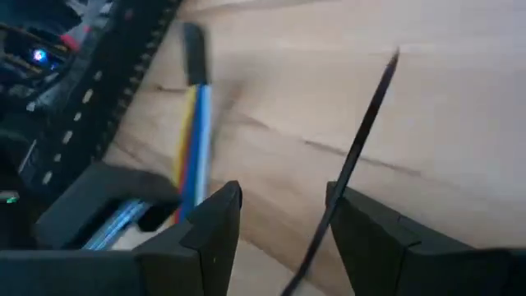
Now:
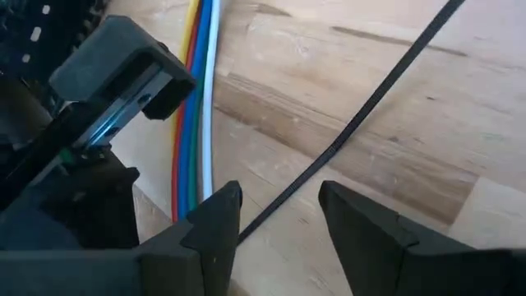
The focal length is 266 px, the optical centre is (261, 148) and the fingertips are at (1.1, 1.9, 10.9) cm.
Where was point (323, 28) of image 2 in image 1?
[296, 141]
